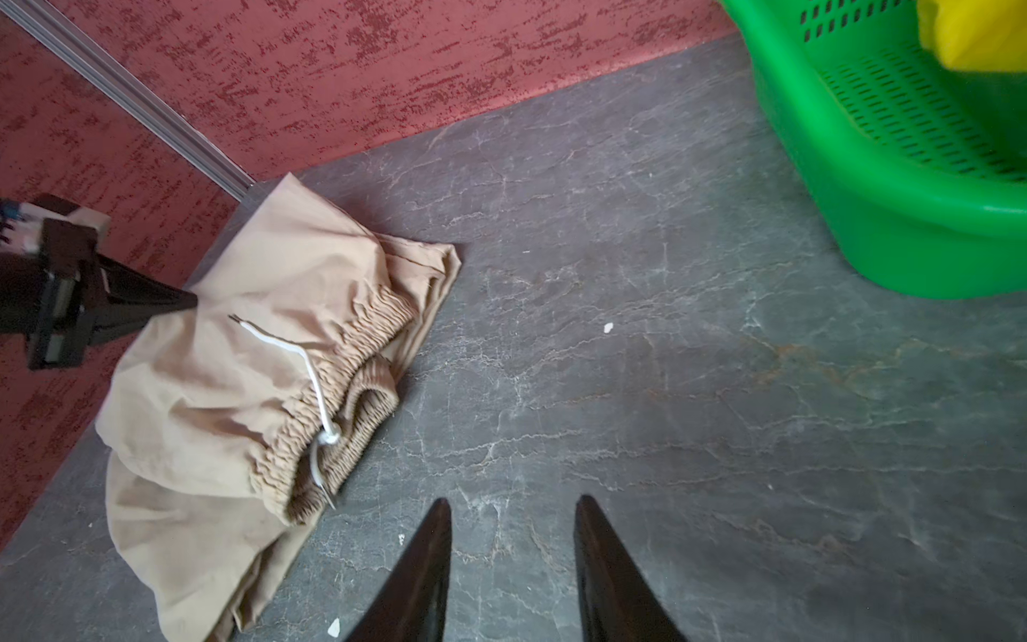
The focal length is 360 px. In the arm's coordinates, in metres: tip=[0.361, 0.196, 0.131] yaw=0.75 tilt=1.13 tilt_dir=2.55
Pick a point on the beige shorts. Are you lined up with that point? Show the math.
Beige shorts: at (222, 400)
Going straight down, the gripper lands at: (604, 547)
Offset right in the picture ~ -0.265 m
Offset up in the picture ~ 0.095 m
Picture right, in the arm's axes = (cos(yaw), sin(yaw)) = (cos(0.75), sin(0.75)) = (0.732, 0.682)
Picture up, in the arm's axes = (-sin(yaw), cos(yaw)) = (-0.682, 0.732)
Move = offset right * picture right + offset up * picture up = -0.265 * (0.732, 0.682) + 0.095 * (-0.682, 0.732) = (-0.259, -0.111) m
Target = tip + move = (0.361, 0.196) + (-0.259, -0.111) = (0.102, 0.085) m
Length of the move = sqrt((-0.259)**2 + (-0.111)**2) = 0.282 m
Lined up (within 0.02 m)? 0.282 >= 0.02, so no
